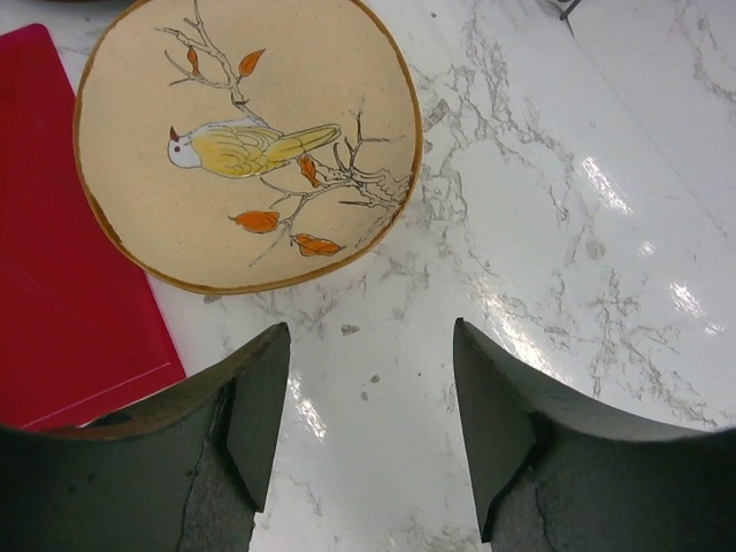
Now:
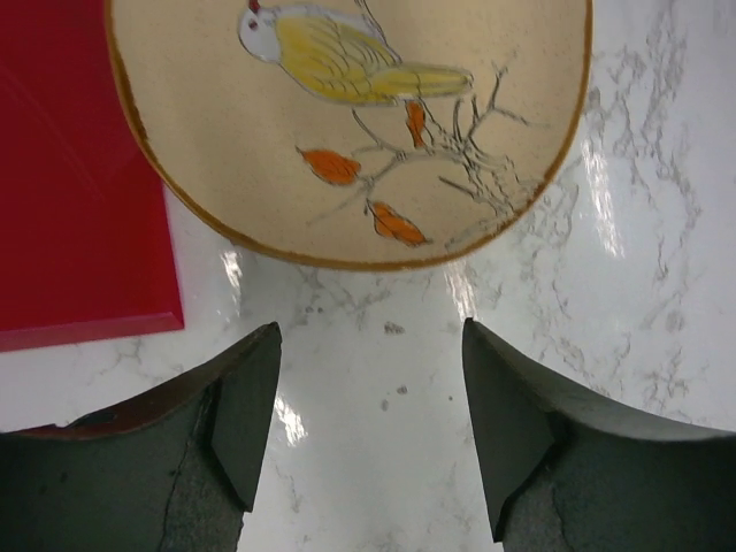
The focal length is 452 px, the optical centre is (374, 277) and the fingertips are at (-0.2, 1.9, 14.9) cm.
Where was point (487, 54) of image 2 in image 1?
[343, 107]
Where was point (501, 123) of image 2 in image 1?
[371, 147]
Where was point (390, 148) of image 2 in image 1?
[296, 194]
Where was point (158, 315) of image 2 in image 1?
[159, 366]
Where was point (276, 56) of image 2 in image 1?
[197, 162]
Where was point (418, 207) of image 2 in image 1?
[329, 228]
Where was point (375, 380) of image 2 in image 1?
[349, 377]
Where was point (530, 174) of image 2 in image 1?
[402, 173]
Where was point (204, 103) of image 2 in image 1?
[156, 208]
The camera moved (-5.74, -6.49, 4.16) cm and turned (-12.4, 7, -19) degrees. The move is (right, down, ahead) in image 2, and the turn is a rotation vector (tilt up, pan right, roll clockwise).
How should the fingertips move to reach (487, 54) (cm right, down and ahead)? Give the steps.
Match in image 1: (343, 107)
Lens distortion: small
Corrected for the turn = (343, 107) rotated by (12.4, -7, 19) degrees = (363, -28)
Disparity in x = 363 - 487 = -124 px
Pixels from centre = 363 - 374 = -11 px
Depth = (focal length × move right - pixels from centre × move ahead) / disparity = (452 × (-5.74) - (-11) × 4.16) / (-124) = (-2594.48 - (-45.76)) / (-124) = -2548.72 / (-124) = 20.6 cm
Right of the camera = (x - centre x) × depth / focal length = (487 - 374) × 20.6 / 452 = 5.2 cm
Down from the camera = (y - centre y) × depth / focal length = (54 - 277) × 20.6 / 452 = -10.2 cm
Offset = (right, down, depth) - fingertips = (5.2, -10.2, 20.6) - (-0.2, 1.9, 14.9) = (5.4, -12.1, 5.7) cm
Between the fingers? no
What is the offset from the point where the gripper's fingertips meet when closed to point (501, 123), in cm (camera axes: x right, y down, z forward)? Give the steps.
Match in image 1: (371, 147)
Lens distortion: small
Corrected for the turn = (371, 147) rotated by (12.4, -7, 19) degrees = (377, 31)
Disparity in x = 377 - 501 = -124 px
Pixels from centre = 377 - 374 = 3 px
Depth = (focal length × move right - pixels from centre × move ahead) / disparity = (452 × (-5.74) - 3 × 4.16) / (-124) = (-2594.48 - 12.48) / (-124) = -2606.96 / (-124) = 21.0 cm
Right of the camera = (x - centre x) × depth / focal length = (501 - 374) × 21.0 / 452 = 5.9 cm
Down from the camera = (y - centre y) × depth / focal length = (123 - 277) × 21.0 / 452 = -7.2 cm
Offset = (right, down, depth) - fingertips = (5.9, -7.2, 21.0) - (-0.2, 1.9, 14.9) = (6.1, -9.1, 6.1) cm
Between the fingers? no
